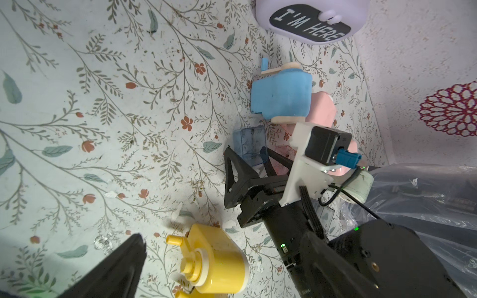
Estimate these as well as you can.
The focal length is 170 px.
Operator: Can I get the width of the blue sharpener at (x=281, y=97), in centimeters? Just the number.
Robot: 9.0
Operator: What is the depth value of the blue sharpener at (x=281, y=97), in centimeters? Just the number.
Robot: 22.8
